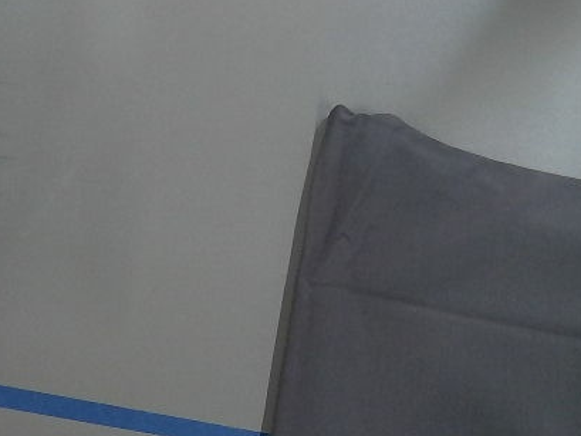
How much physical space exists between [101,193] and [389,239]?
16.2 centimetres

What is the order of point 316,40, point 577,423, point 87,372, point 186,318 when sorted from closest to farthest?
point 87,372
point 186,318
point 577,423
point 316,40

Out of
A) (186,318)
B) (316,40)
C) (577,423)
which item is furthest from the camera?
(316,40)

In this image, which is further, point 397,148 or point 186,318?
point 397,148

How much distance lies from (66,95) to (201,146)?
0.257ft

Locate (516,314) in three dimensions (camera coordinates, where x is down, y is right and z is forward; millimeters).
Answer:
(56, 129, 382)

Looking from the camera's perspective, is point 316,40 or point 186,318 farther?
point 316,40

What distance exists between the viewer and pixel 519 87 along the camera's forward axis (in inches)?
17.21

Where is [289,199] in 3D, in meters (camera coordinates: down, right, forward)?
(-0.010, -0.001, 0.373)

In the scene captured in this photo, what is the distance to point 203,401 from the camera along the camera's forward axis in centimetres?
32.5

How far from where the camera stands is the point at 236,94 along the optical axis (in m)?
0.387

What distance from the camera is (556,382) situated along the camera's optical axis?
37.4cm

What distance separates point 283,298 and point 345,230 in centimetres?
5.5

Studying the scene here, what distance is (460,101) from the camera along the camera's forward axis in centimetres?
42.3

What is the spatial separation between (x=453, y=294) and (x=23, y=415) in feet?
0.776

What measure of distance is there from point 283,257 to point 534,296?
150 mm

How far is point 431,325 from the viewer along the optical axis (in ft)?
1.204

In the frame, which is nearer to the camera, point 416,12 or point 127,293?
point 127,293

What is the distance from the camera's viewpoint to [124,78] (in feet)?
1.223

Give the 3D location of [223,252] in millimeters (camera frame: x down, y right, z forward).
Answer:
(18, -36, 354)

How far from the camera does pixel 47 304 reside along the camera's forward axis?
323 mm

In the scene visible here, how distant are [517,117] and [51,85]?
28.2cm

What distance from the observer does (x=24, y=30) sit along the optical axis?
0.368 metres
